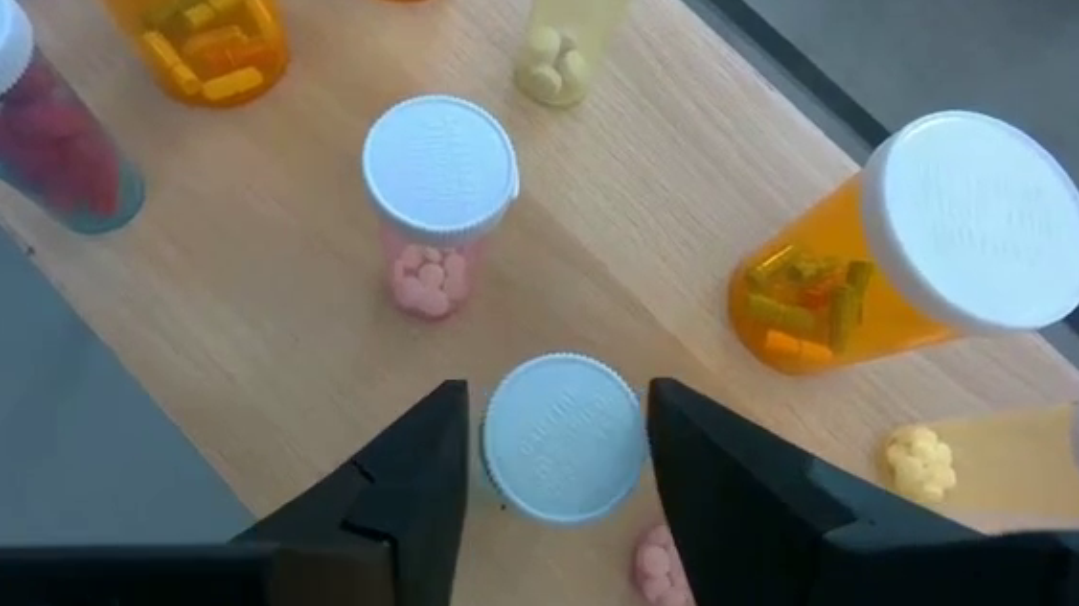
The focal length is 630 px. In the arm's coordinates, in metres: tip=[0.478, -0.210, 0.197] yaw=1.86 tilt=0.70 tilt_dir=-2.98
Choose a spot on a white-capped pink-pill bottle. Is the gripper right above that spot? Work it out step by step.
White-capped pink-pill bottle: at (562, 442)
Going straight down, the gripper lands at: (572, 414)
Gap right in the image ≈ -0.004 m
Gap up in the image ≈ -0.005 m
Image right, in the arm's axes = (cos(yaw), sin(yaw)) = (cos(1.86), sin(1.86)) = (-0.285, 0.958)
Image up, in the arm's axes = (-sin(yaw), cos(yaw)) = (-0.958, -0.285)
Move = gap right × image right + gap up × image up = -0.004 × (-0.285, 0.958) + (-0.005) × (-0.958, -0.285) = (0.006, -0.002) m
Goal = tip + move = (0.478, -0.210) + (0.006, -0.002) = (0.484, -0.212) m
Distance to move = √(0.006² + (-0.002)²) = 0.006 m
Lined up (within 0.02 m)? 0.006 < 0.02, so yes
